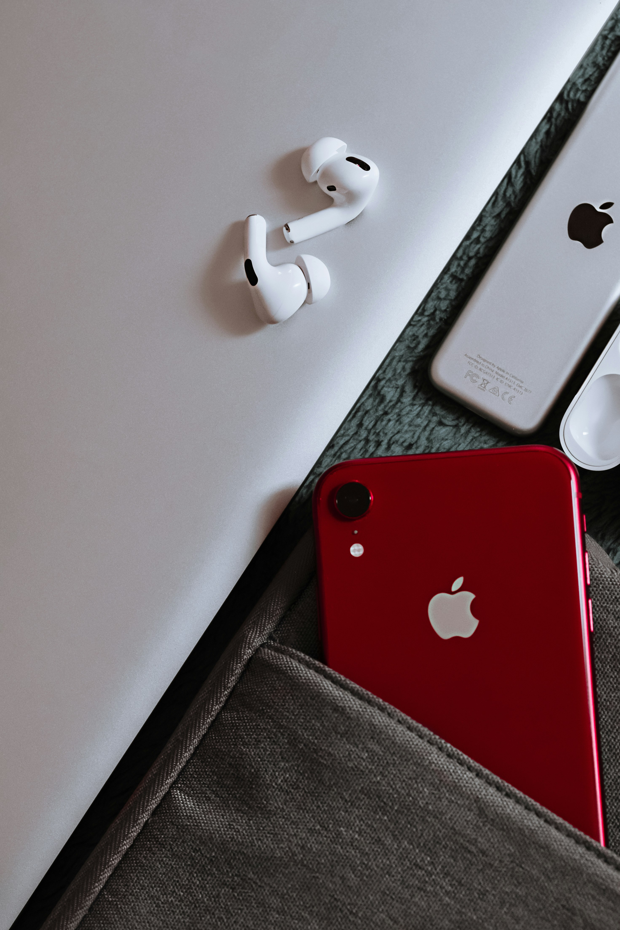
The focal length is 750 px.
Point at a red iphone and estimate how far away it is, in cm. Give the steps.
Position in the image: (470, 607)
Edges: (384, 459), (601, 842)
Size in pixels = √((601 - 384)² + (842 - 459)²) = 440 px
True size ≈ 12.8 cm
Depth = focal length · true size / size in pixels = 750 · 12.8 / 440 = 21.8 cm
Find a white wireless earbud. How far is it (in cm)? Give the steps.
Position in the image: (280, 278)
Edges: (245, 220), (301, 304)
Size in pixels = √((301 - 245)² + (304 - 220)²) = 101 px
True size ≈ 2.7 cm
Depth = focal length · true size / size in pixels = 750 · 2.7 / 101 = 20.0 cm
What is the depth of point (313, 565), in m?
0.231
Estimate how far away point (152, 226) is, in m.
0.216
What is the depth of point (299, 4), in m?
0.217
